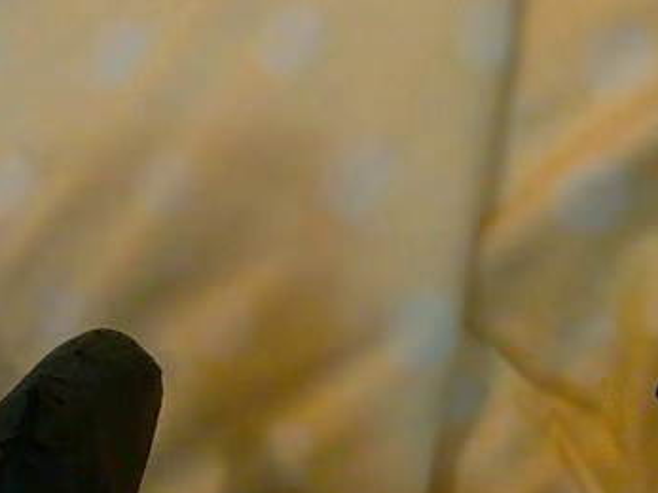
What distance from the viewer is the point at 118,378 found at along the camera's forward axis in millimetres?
93

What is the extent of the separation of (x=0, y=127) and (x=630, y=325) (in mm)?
128

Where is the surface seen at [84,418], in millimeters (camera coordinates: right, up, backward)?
(-26, -19, -82)

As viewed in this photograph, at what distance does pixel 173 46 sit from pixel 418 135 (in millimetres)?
46

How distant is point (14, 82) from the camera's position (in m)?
0.16

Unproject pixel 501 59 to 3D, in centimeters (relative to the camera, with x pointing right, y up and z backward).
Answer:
(2.7, 2.9, -12.0)

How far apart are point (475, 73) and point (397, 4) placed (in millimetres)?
18

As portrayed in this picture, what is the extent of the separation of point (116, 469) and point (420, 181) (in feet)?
0.21

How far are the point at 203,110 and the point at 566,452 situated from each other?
88mm

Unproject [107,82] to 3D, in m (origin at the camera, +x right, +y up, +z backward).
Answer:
(-0.040, 0.029, -0.141)

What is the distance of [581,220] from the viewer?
0.12 m

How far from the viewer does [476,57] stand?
12.1 cm

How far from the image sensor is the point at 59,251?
0.471ft

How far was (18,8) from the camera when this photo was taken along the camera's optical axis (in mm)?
152

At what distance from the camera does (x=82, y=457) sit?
7.8cm

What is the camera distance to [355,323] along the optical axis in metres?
0.13

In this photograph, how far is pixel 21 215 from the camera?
0.15 metres

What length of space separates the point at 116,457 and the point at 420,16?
83mm
